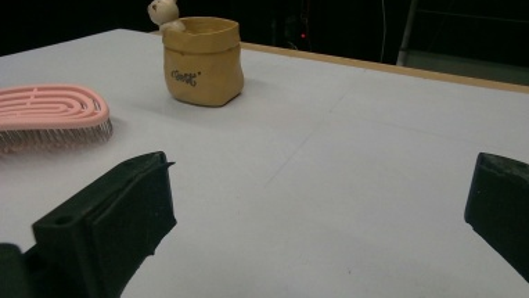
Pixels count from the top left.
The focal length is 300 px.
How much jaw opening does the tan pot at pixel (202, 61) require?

About 0.079 m.

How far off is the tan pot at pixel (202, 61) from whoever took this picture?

About 0.291 m.

